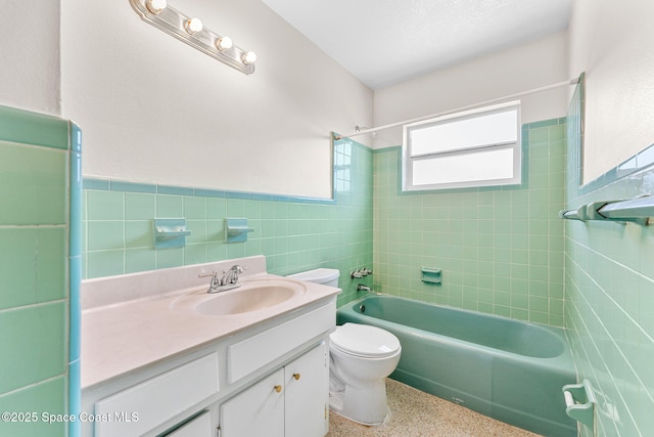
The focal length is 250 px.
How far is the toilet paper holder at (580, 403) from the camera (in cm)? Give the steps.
Edge pixels: (585, 379), (593, 433)
Physical size: about 20.7 cm
Size in pixels = sqrt((593 - 585)^2 + (433 - 379)^2) = 55 px
Depth = focal length * physical size / size in pixels = 250 * 20.7 / 55 = 94.1 cm
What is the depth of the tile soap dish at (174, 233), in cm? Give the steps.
Edge pixels: (153, 233), (190, 233)
Physical size: about 17.6 cm
Size in pixels = 190 - 153 = 37 px
Depth = focal length * physical size / size in pixels = 250 * 17.6 / 37 = 118.9 cm
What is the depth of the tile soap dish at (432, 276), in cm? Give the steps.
Edge pixels: (420, 276), (442, 276)
Physical size: about 20.2 cm
Size in pixels = 442 - 420 = 22 px
Depth = focal length * physical size / size in pixels = 250 * 20.2 / 22 = 229.5 cm
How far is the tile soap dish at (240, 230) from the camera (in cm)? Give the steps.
Edge pixels: (225, 230), (253, 230)
Physical size: about 16.6 cm
Size in pixels = 253 - 225 = 28 px
Depth = focal length * physical size / size in pixels = 250 * 16.6 / 28 = 148.2 cm
